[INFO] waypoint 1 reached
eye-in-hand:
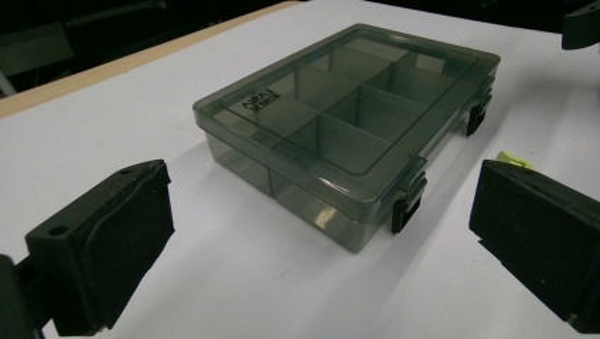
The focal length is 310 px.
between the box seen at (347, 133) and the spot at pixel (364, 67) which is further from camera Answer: The spot at pixel (364, 67).
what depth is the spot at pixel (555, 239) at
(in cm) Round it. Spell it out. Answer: Seven centimetres.
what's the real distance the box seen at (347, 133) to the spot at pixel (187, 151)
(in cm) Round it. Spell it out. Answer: Thirteen centimetres.
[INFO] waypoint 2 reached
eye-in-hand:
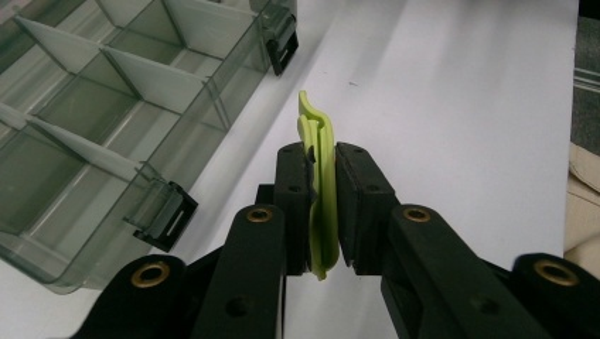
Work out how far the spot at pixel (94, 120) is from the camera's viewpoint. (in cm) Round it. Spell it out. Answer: Sixteen centimetres.
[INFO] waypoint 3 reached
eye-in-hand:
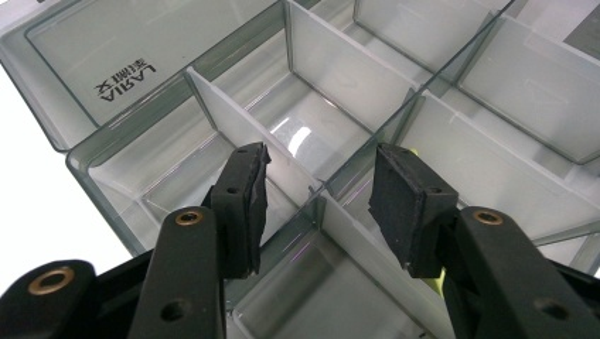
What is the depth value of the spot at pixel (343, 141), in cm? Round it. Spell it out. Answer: Fourteen centimetres.
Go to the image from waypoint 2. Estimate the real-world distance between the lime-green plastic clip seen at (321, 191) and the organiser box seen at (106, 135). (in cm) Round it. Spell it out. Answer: Fourteen centimetres.
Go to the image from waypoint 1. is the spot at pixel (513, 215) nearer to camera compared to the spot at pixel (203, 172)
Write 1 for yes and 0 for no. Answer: 1
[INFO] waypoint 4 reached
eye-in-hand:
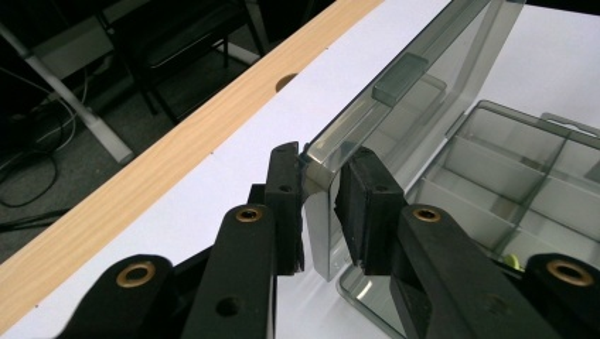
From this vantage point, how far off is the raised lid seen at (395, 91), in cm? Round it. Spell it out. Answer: Ten centimetres.
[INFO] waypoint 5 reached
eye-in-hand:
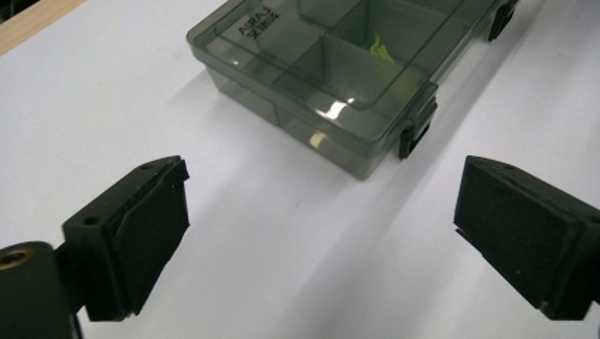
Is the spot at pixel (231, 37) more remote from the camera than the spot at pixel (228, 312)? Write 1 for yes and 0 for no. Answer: 1
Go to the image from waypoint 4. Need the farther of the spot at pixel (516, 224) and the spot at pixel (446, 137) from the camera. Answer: The spot at pixel (446, 137).
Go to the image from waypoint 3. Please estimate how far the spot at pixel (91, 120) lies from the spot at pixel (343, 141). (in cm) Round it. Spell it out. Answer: Twelve centimetres.
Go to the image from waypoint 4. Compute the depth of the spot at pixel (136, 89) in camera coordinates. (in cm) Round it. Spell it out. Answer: One hundred sixty-one centimetres.
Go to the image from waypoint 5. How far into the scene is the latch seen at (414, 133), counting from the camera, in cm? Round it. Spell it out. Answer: Sixteen centimetres.
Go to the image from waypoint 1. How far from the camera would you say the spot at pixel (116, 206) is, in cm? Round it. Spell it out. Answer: Seven centimetres.
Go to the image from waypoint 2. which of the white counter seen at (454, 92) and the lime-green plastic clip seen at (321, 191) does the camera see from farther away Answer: The white counter.
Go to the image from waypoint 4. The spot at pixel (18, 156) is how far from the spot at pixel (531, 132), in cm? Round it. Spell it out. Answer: One hundred eighty-nine centimetres.
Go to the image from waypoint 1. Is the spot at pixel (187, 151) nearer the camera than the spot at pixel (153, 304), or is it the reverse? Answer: The spot at pixel (153, 304).
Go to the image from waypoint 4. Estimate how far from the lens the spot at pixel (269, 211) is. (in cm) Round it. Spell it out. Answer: Eight centimetres.
